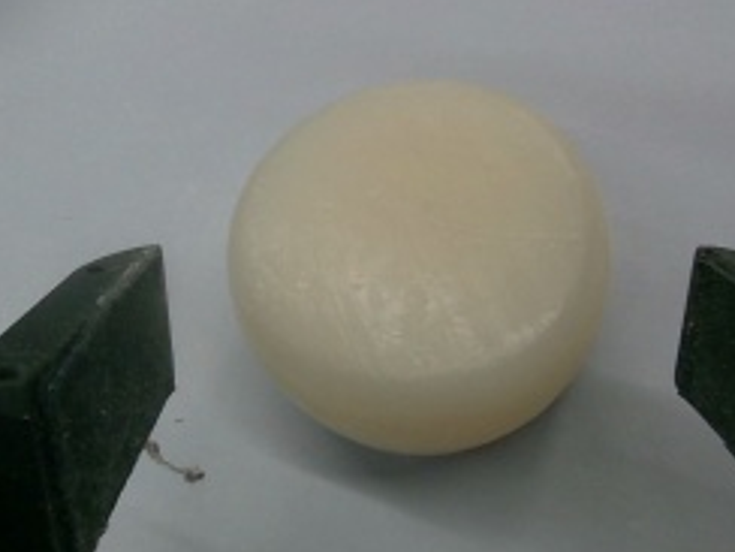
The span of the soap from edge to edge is 2.4in.
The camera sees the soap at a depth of 4.1in.
